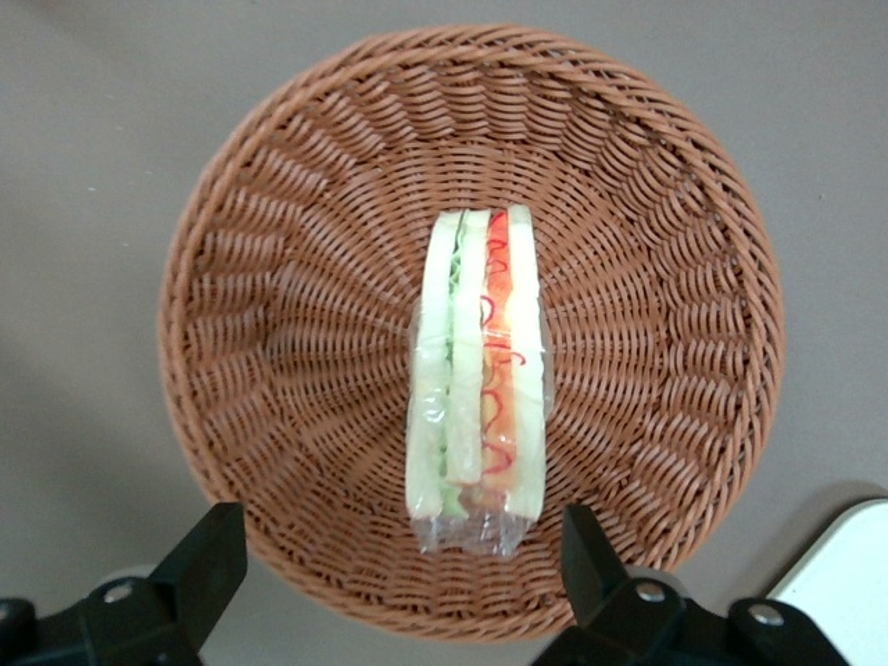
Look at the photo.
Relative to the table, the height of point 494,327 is 8.5 centimetres.
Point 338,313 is 1.7 centimetres above the table.
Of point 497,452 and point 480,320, point 497,452 is higher.
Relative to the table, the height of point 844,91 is 0.0 centimetres.
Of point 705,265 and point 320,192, point 705,265 is higher.
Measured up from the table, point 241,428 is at 3.5 centimetres.
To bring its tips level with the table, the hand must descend 14.9 centimetres.
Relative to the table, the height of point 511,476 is 12.4 centimetres.
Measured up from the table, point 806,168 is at 0.0 centimetres.
